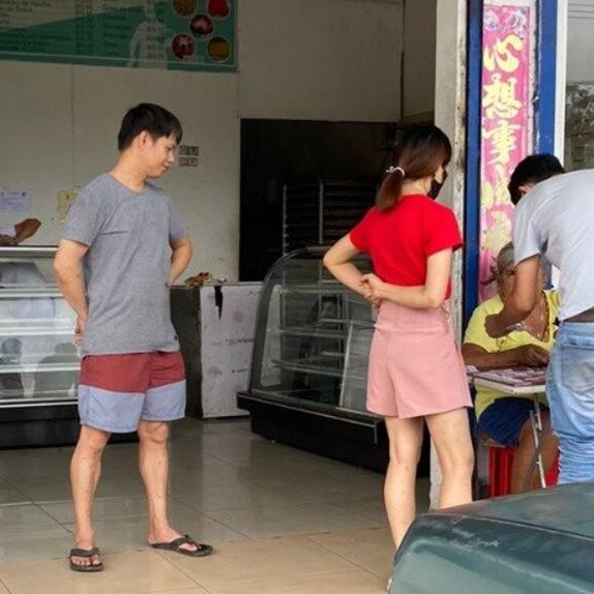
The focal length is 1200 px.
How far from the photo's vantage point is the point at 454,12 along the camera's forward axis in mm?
5700

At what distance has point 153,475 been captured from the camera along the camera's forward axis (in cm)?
526

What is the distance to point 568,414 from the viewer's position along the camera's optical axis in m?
4.35

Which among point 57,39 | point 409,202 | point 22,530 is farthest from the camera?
point 57,39

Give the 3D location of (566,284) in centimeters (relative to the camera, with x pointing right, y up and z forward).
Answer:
(96, 4, 438)

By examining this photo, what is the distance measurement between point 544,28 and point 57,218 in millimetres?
5483

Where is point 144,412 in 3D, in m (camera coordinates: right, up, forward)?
(-0.65, -0.49, 5.09)

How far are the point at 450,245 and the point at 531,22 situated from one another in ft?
5.73

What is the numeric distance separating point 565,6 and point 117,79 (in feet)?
17.3

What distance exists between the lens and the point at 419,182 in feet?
15.1

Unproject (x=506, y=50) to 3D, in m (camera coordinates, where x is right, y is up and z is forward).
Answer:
(0.96, 1.13, 5.71)

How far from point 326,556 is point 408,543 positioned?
3.37 m

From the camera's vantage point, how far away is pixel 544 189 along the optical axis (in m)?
4.49

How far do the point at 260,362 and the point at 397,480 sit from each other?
13.5 feet

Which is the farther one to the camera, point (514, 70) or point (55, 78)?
point (55, 78)

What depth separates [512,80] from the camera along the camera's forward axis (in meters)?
5.73

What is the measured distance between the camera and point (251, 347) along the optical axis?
9.31 m

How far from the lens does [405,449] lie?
15.4 feet

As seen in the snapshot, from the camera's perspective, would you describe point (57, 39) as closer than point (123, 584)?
No

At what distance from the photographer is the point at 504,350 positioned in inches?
203

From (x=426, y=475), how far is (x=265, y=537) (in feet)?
5.78

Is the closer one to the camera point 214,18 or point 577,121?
point 577,121

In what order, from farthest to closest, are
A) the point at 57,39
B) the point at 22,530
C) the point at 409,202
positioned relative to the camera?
the point at 57,39, the point at 22,530, the point at 409,202
